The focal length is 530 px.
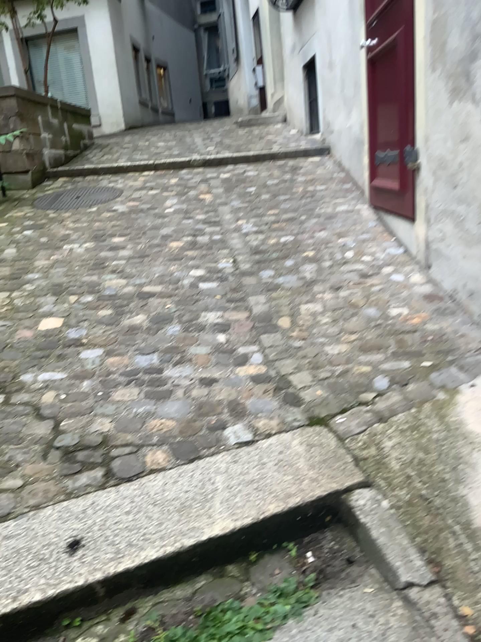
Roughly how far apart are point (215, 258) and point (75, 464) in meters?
1.76

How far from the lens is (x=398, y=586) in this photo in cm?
122

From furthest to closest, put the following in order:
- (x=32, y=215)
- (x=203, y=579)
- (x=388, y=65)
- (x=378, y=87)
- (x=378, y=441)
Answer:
(x=32, y=215)
(x=378, y=87)
(x=388, y=65)
(x=378, y=441)
(x=203, y=579)

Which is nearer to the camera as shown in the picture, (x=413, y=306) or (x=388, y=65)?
(x=413, y=306)

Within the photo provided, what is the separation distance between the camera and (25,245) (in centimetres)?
349

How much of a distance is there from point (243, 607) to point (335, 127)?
3886mm

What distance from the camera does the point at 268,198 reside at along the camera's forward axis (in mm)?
4242

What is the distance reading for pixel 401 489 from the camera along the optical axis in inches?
58.4

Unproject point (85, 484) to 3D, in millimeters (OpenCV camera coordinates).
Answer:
(-441, 486, 1521)

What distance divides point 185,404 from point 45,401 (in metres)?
0.52

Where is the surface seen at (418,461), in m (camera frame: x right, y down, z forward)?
(0.52, 0.43, 1.56)

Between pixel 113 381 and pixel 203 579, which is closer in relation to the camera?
pixel 203 579

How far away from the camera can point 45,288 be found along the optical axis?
2854mm

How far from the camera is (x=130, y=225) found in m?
3.81

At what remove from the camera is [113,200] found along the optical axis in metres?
4.51

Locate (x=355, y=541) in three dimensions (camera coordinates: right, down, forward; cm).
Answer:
(30, 58, 135)

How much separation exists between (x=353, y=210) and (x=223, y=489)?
2.66 metres

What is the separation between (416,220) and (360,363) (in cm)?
83

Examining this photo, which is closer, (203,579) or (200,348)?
(203,579)

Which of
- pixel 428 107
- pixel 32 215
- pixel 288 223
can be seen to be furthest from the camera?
pixel 32 215

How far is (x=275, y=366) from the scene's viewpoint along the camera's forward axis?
2.10 meters

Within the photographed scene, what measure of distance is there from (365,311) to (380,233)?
100cm

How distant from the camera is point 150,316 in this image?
2523mm
